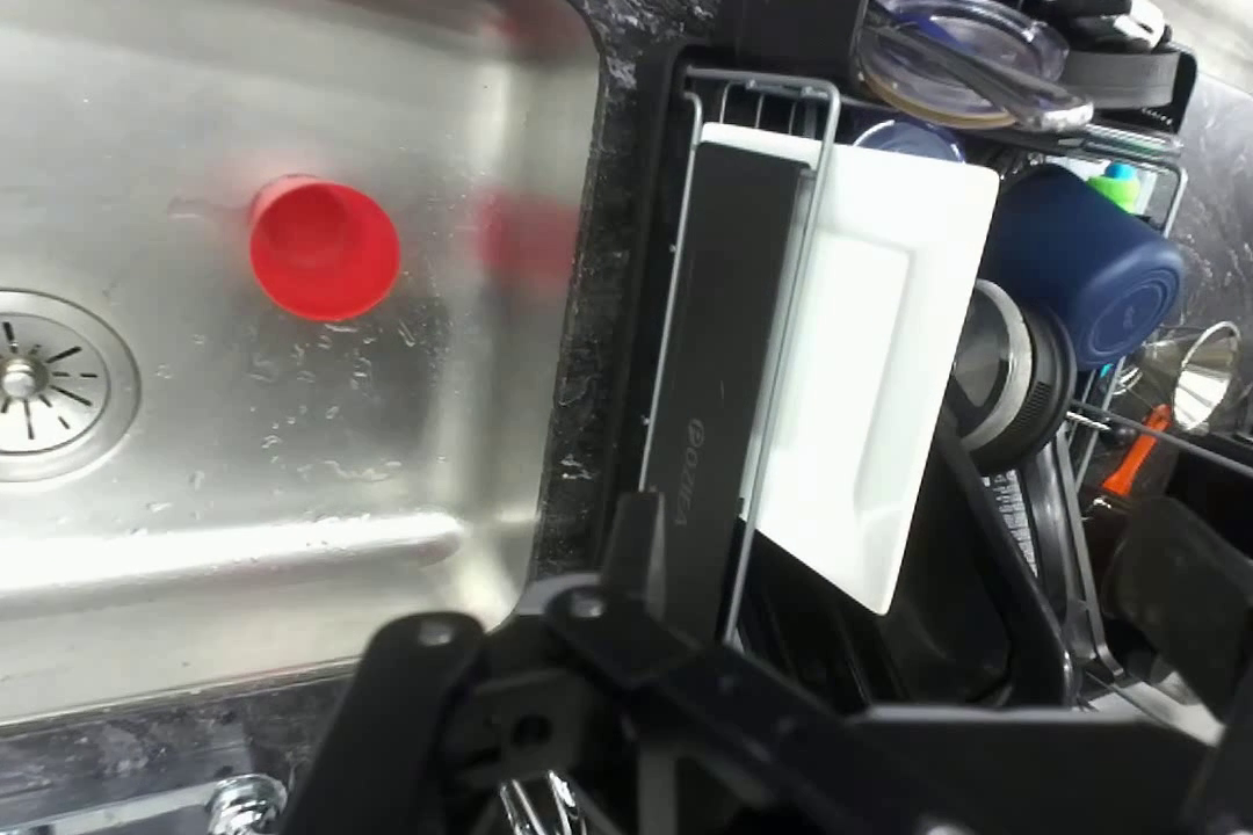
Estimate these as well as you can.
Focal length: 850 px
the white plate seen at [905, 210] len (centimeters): 18.0
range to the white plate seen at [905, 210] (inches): 12.9
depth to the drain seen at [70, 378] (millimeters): 484
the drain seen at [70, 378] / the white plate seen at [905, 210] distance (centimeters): 47.4
